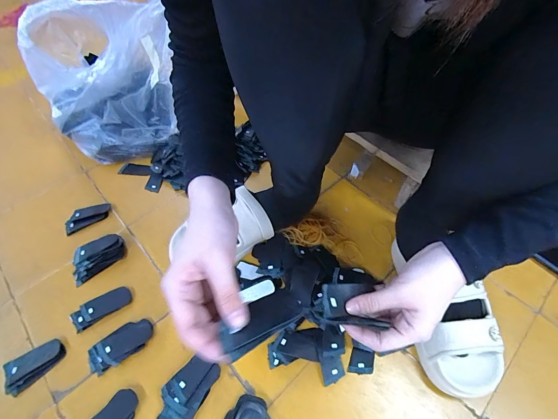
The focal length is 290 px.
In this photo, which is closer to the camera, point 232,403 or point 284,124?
point 284,124

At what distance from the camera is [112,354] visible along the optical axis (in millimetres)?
419

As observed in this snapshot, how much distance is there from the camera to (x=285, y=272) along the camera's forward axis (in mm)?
483

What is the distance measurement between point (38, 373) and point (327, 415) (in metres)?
0.41

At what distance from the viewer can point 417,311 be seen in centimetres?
27.7

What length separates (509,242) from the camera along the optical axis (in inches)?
10.27

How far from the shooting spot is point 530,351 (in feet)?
1.41

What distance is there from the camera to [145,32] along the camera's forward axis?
57.9cm

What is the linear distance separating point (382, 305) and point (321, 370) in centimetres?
19.0

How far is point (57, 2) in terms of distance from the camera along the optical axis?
1.695ft

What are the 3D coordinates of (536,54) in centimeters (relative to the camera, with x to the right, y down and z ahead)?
(22.6, -13.6, 25.7)

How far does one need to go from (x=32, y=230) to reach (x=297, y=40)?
1.937 ft

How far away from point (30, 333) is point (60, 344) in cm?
5.7

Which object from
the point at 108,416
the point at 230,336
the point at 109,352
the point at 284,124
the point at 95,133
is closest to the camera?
the point at 230,336

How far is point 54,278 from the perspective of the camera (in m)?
0.50

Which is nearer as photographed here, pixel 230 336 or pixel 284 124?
pixel 230 336

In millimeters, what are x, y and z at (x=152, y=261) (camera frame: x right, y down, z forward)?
(-225, 92, 520)

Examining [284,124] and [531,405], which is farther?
[531,405]

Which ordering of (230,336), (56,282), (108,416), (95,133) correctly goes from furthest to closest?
(95,133) > (56,282) > (108,416) > (230,336)

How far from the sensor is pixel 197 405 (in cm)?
38.0

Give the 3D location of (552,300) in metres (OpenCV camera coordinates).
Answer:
(0.439, 0.146, 0.471)

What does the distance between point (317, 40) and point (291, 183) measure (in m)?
0.17

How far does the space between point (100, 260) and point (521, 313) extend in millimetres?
689
